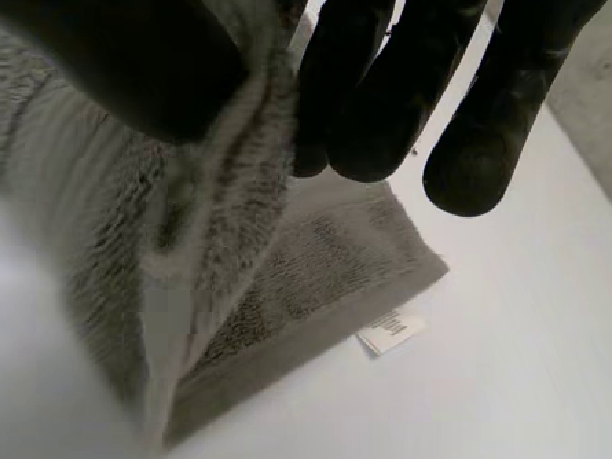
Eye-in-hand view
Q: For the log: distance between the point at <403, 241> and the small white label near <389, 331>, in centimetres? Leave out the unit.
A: 7.4
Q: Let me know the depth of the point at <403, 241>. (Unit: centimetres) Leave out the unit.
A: 37.5
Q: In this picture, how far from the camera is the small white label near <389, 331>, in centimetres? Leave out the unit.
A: 32.6
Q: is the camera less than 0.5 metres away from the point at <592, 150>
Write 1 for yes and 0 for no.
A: 0
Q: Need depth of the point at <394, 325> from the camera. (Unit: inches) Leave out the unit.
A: 13.0
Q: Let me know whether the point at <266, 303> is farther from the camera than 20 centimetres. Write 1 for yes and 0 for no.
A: 1
